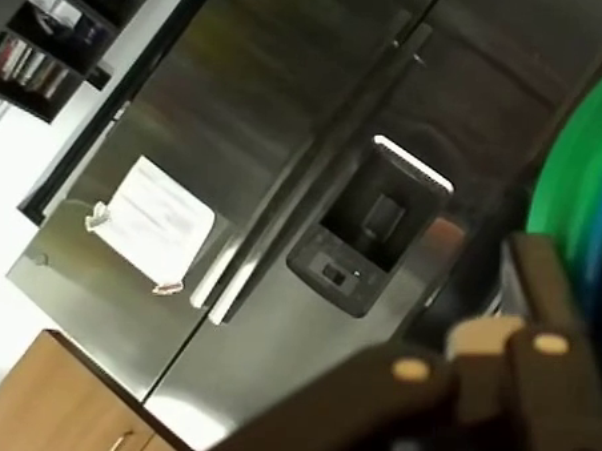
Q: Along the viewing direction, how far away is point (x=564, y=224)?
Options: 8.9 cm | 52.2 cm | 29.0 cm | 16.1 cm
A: 16.1 cm
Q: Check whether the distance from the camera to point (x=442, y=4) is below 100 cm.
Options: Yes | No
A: No
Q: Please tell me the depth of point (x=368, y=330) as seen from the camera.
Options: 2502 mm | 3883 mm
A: 2502 mm
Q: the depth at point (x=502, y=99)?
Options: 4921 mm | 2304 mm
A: 2304 mm
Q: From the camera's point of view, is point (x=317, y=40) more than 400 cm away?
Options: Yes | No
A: No
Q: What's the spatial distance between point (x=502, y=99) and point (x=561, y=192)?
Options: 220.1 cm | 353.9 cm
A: 220.1 cm
